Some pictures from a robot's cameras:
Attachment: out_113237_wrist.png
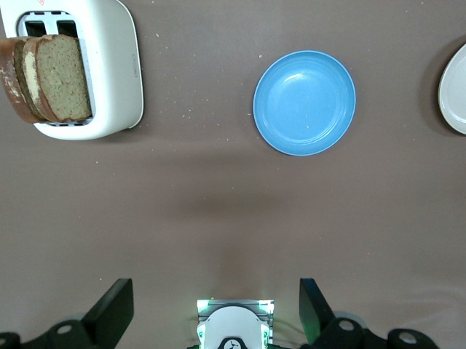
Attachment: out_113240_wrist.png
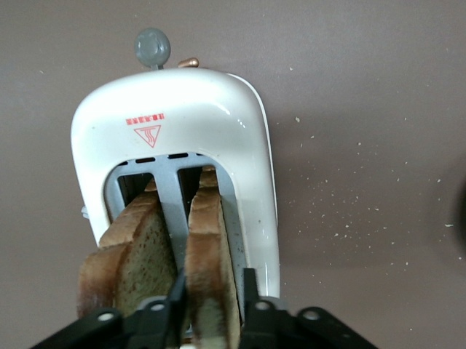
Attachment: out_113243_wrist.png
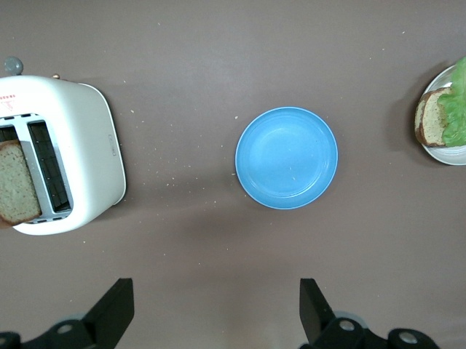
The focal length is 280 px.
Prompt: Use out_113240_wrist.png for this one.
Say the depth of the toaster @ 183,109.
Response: 16.7 centimeters

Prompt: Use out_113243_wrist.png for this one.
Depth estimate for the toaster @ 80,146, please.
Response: 39.3 centimeters

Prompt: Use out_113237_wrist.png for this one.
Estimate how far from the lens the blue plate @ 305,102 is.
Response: 55.8 centimeters

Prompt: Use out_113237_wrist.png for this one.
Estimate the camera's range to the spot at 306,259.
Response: 68.0 centimeters

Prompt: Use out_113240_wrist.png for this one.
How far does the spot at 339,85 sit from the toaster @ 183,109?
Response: 20.9 centimeters

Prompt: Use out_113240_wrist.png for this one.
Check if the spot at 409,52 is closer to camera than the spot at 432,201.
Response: yes

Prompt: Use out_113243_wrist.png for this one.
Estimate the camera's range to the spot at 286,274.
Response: 61.7 centimeters

